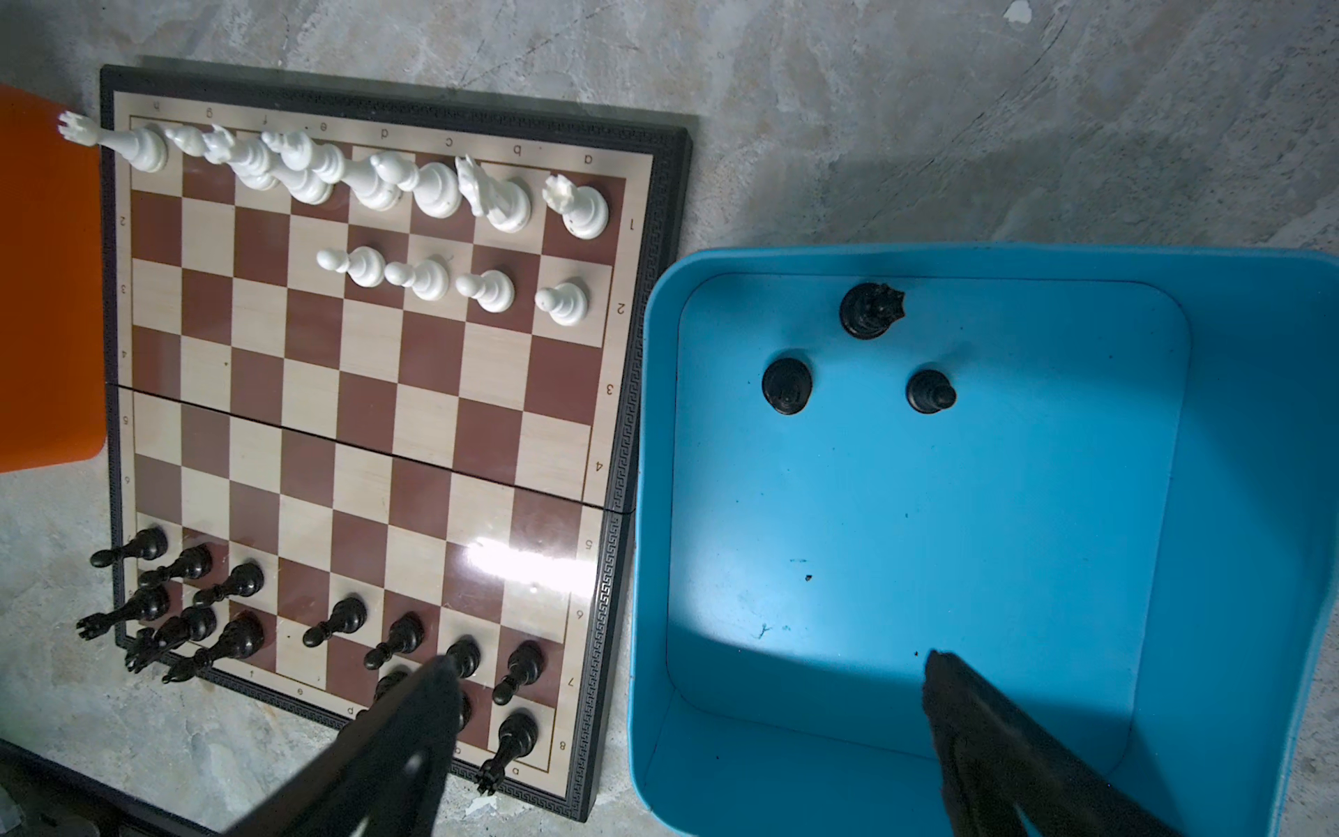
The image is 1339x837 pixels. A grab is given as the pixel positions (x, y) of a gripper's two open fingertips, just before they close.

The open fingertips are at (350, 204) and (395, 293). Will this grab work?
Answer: No

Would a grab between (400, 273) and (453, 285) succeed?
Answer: Yes

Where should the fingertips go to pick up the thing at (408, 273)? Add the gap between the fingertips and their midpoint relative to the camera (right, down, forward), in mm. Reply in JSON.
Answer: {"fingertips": [[409, 250], [446, 310]], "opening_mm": 28, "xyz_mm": [-108, -51, 197]}

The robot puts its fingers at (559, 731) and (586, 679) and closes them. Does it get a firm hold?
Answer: No

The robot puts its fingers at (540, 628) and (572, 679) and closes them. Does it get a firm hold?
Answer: No

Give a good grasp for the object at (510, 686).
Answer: [[510, 644], [539, 696]]

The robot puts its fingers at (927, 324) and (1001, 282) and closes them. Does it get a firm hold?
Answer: No

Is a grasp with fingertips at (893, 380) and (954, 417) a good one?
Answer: Yes

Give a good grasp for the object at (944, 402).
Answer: [[887, 372], [968, 409]]

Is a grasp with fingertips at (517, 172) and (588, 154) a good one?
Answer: No

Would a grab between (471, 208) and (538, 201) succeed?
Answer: Yes

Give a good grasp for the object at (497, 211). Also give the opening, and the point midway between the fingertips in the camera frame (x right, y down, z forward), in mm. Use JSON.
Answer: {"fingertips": [[460, 208], [550, 202]], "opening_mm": 39, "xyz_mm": [-72, -76, 186]}

